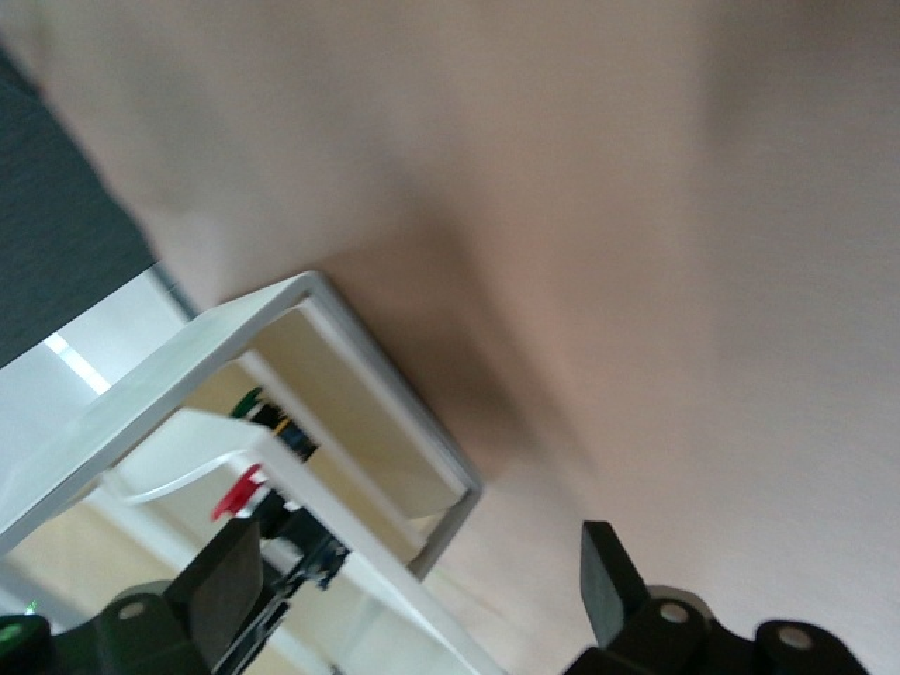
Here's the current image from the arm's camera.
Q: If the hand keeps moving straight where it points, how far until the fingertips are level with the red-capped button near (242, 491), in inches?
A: About 5.7 inches, forward only.
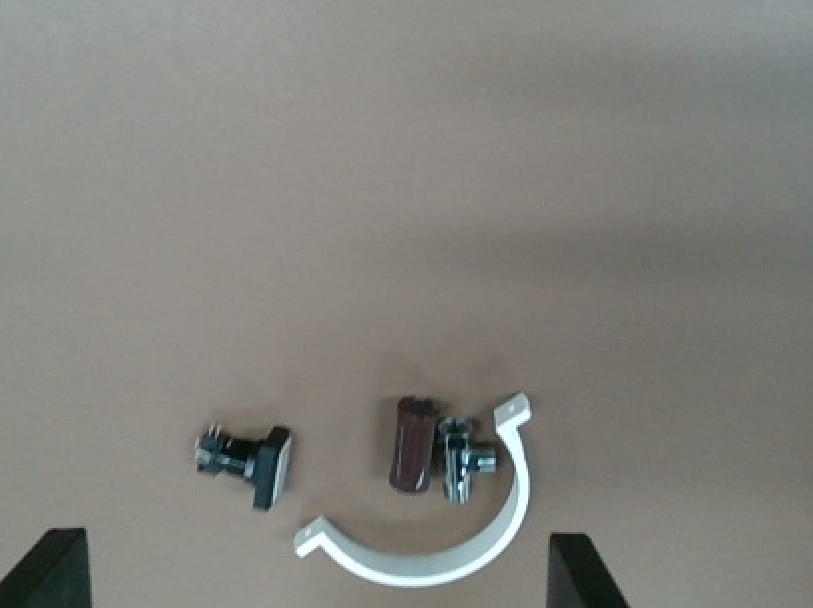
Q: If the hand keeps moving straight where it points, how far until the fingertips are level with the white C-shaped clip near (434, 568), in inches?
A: About 15.6 inches, forward only.
